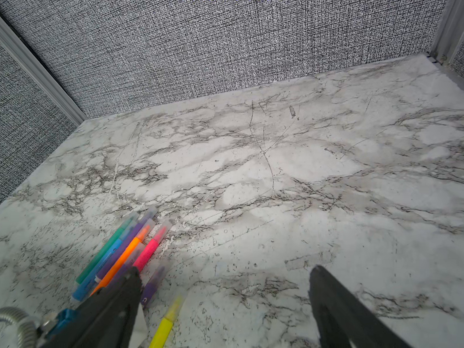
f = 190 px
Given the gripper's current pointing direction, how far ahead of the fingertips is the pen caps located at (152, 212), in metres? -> 0.226 metres
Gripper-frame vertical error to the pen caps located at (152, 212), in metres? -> down: 0.140 metres
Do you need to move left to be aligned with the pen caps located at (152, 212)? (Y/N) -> Y
